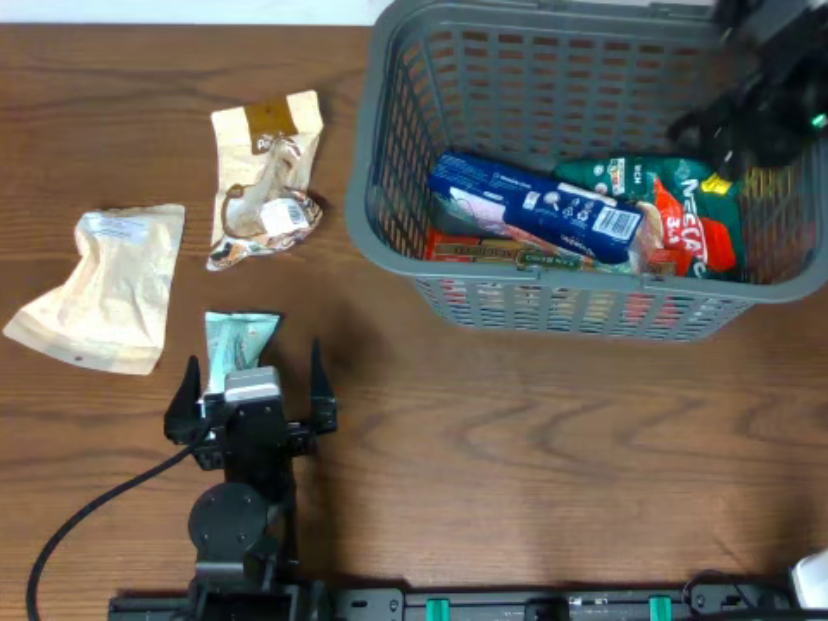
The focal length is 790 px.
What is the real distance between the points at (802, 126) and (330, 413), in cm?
46.6
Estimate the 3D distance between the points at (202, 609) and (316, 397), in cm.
19.1
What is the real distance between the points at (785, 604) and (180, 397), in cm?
56.5
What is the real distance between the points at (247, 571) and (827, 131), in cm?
50.9
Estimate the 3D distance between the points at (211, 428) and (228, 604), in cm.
14.4
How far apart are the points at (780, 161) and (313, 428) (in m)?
0.444
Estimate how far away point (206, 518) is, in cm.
58.0
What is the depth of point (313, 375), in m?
0.723
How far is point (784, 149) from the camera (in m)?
0.557
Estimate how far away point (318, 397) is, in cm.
70.4
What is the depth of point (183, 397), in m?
0.685
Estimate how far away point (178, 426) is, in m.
0.667
